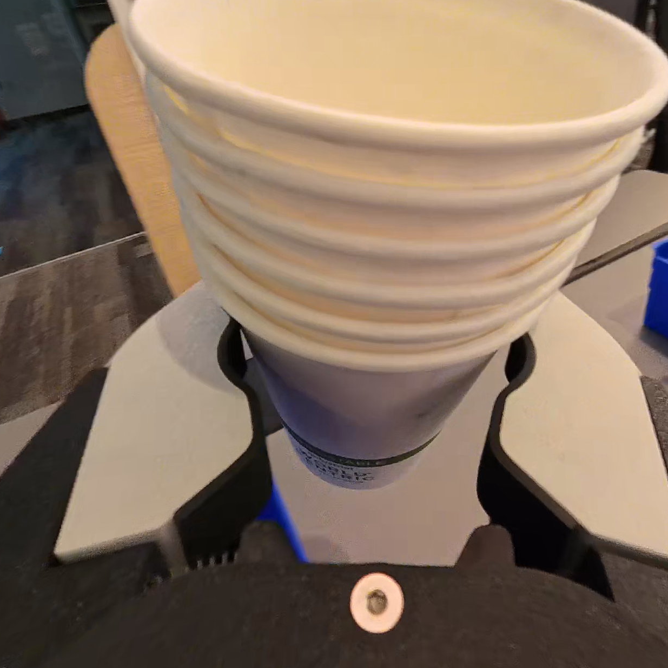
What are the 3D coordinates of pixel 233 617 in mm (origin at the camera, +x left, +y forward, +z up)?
(10, 52, -31)

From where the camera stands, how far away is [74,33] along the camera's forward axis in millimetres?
4832

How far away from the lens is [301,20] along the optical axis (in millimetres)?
101

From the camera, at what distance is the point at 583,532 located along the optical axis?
60 millimetres

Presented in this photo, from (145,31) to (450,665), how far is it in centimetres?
8.6

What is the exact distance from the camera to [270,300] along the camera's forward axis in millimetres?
74

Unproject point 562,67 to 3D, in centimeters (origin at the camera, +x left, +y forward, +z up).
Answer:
(-5.1, 8.7, 6.0)

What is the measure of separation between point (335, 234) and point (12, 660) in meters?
0.06

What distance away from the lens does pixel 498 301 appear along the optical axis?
6.7cm

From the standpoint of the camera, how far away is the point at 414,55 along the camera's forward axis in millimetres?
108

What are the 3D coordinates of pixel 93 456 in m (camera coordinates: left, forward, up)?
(0.037, 0.076, -0.019)

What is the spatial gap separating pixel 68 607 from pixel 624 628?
0.210 feet

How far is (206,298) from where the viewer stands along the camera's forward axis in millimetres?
112

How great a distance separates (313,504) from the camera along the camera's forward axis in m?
0.38

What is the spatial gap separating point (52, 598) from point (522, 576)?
0.185 feet

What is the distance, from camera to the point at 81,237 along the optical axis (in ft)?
9.03
